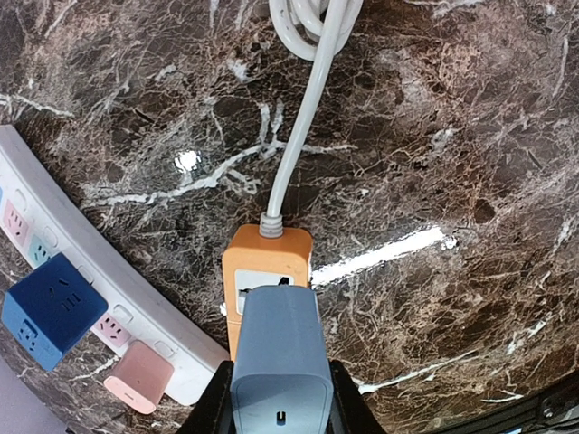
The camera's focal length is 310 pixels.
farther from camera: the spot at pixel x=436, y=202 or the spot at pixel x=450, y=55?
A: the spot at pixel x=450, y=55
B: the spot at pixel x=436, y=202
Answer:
B: the spot at pixel x=436, y=202
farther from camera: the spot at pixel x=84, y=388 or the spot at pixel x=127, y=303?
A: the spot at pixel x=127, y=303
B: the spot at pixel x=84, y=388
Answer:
B: the spot at pixel x=84, y=388
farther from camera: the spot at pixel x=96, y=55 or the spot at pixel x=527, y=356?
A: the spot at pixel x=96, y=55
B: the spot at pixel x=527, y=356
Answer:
B: the spot at pixel x=527, y=356
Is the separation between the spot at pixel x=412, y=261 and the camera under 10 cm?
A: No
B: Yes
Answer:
A: No
